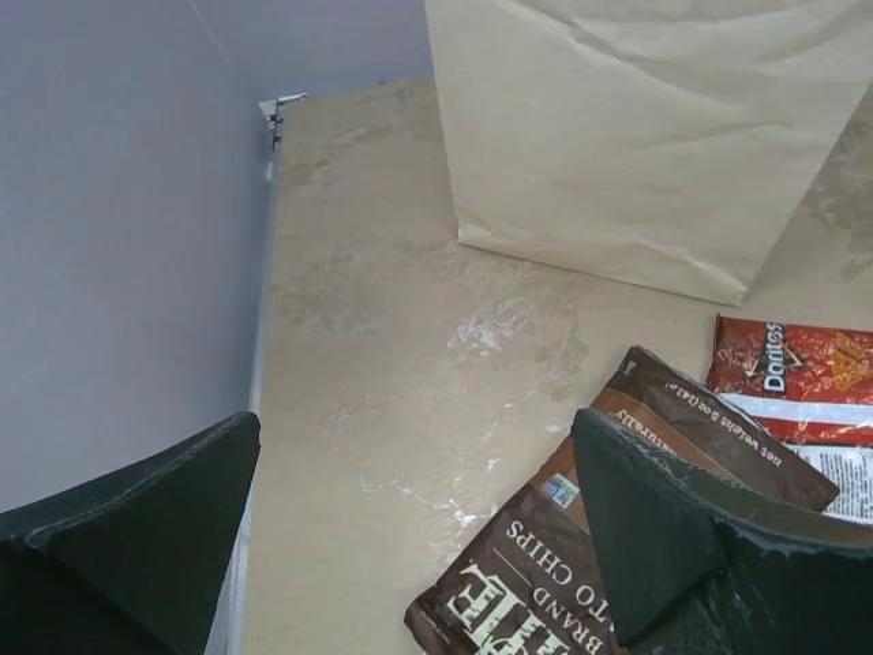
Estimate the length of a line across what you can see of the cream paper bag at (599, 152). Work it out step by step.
Actual span ≈ 25.2 cm
Edge pixels: (448, 152), (828, 152)
Span in the image = 828 - 448 = 380 px
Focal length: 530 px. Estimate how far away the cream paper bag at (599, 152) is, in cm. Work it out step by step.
Distance = focal length * actual span / span in the image = 530 * 25.2 / 380 = 35.1 cm
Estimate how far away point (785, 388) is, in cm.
41.2
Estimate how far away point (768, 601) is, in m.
0.061
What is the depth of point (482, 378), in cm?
47.3
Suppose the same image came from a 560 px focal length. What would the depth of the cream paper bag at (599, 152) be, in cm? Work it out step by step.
Distance = focal length * actual span / span in the image = 560 * 25.2 / 380 = 37.1 cm
